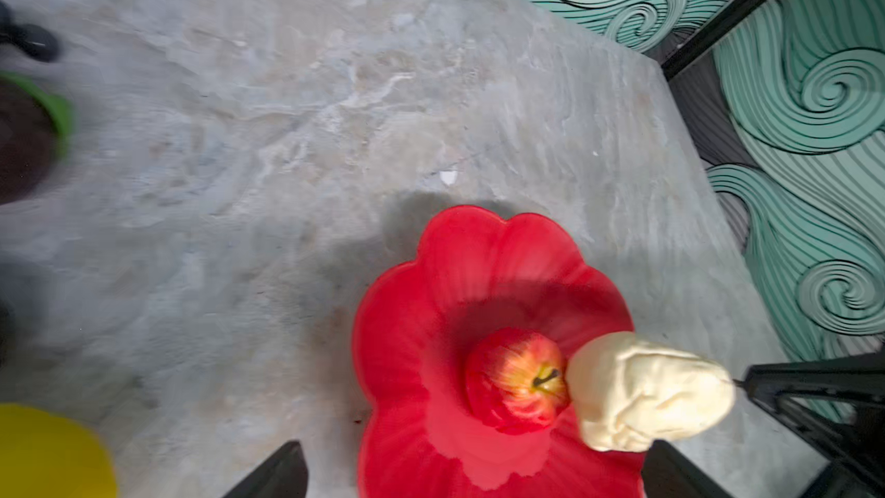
Input: Give an estimate of the distance between the yellow plastic lemon at column 63, row 455 and the red apple at column 515, row 366.
Output: Roughly 20.6 cm in a straight line.
Input: Jaw opening for the red apple at column 515, row 366?
Output: Around 6.8 cm across.
Input: Estimate depth: the yellow plastic lemon at column 63, row 455.
Output: It's 13.9 cm away.
